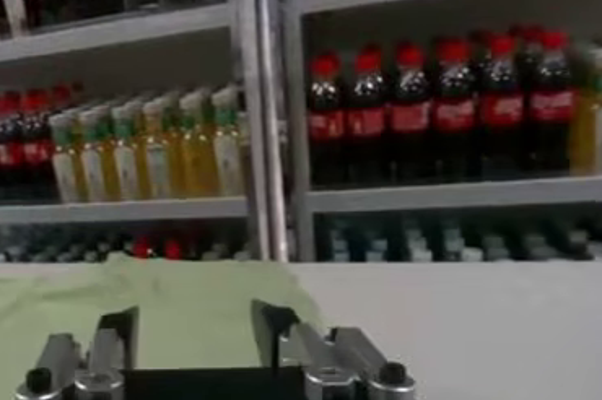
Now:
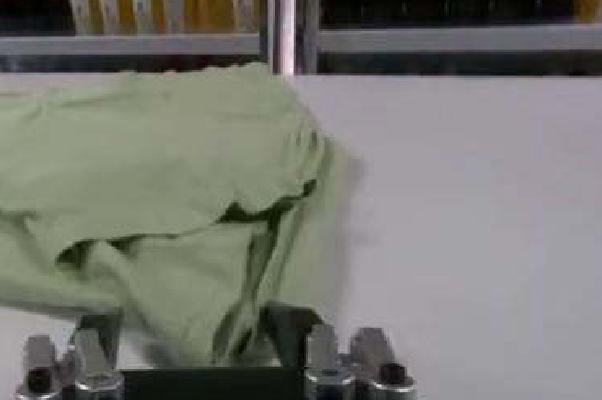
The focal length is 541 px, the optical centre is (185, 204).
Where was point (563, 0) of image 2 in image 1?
[557, 154]
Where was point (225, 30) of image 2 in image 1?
[211, 193]
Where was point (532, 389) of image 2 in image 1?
out of view
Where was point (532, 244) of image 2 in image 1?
out of view
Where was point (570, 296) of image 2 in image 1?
out of view
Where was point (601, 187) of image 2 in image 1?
out of view
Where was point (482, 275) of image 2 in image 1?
out of view
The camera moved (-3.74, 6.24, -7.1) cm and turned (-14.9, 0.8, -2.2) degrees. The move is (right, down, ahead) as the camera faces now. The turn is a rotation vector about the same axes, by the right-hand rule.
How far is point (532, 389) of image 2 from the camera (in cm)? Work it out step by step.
Match in image 1: out of view, so can't triangulate
Estimated depth ≈ 20.7 cm
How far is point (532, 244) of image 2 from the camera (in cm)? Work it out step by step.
Match in image 1: out of view, so can't triangulate
Estimated depth ≈ 28.5 cm
